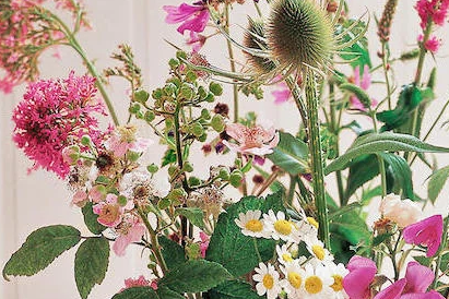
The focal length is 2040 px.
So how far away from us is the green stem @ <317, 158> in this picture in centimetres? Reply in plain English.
I'd estimate 100.0 centimetres.

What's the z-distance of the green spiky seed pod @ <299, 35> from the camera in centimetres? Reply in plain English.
I'd say 95.1 centimetres.

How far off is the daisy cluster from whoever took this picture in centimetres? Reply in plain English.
The camera is 98.5 centimetres from the daisy cluster.

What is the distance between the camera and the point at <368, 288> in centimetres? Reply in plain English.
Maybe 96.8 centimetres.

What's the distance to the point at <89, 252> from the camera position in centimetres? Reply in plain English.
That's 98.3 centimetres.

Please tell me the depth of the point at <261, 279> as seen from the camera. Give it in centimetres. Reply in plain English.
About 97.7 centimetres.

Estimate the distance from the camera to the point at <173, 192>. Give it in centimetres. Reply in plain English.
I'd estimate 98.5 centimetres.

